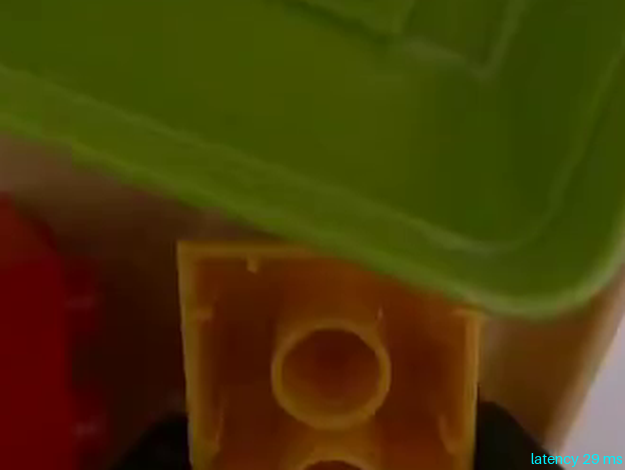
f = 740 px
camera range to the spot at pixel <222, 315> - 0.08 meters
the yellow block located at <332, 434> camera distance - 0.09 meters
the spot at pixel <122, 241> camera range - 0.10 meters
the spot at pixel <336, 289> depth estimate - 0.08 meters
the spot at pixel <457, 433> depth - 0.08 meters
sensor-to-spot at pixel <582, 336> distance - 0.10 meters
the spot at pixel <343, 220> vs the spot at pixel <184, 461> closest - the spot at pixel <343, 220>
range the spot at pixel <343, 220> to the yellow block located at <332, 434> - 0.04 meters
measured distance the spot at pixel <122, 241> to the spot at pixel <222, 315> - 0.02 meters
